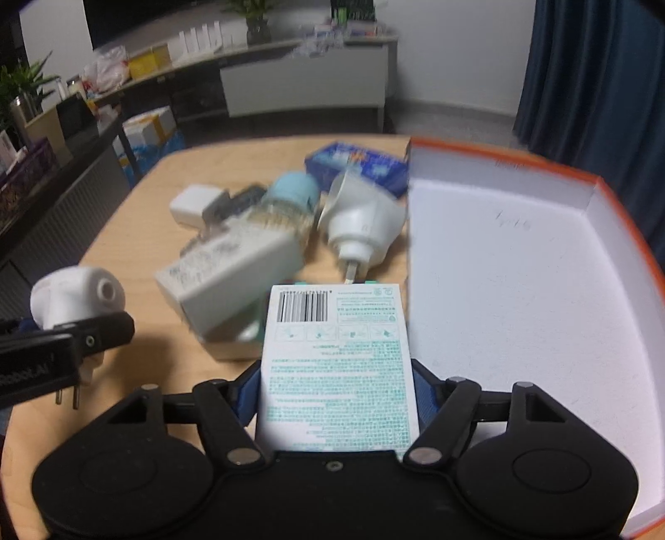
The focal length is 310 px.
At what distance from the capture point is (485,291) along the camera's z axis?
201mm

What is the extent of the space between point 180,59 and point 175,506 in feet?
5.499

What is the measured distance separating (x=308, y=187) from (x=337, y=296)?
0.124m

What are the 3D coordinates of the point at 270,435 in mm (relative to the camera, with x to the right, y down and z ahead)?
(-23, 59, 99)

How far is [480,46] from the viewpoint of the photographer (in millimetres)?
1095

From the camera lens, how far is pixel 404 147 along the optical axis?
360mm

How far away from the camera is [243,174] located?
1.115ft

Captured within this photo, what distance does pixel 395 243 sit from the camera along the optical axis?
0.241 meters

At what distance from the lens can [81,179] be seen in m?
0.438

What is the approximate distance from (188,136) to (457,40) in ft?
4.662

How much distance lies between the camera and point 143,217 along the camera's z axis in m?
0.303

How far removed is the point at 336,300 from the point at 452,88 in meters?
1.636

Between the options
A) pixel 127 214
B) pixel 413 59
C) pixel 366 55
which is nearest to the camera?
pixel 127 214

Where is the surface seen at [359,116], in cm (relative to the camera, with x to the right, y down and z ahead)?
(12.8, -75.0, 138.5)

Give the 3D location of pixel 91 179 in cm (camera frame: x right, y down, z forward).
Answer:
(-48.3, -19.5, 47.1)

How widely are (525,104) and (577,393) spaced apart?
1.526 m

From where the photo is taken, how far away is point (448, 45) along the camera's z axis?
1.139 m

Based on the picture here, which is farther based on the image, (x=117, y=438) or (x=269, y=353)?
(x=269, y=353)

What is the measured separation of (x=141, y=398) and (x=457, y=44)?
66.22 inches

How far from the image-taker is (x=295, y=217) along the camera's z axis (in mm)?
211

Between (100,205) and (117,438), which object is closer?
(117,438)

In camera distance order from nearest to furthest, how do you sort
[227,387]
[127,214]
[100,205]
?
1. [227,387]
2. [127,214]
3. [100,205]

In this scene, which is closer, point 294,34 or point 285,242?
point 285,242
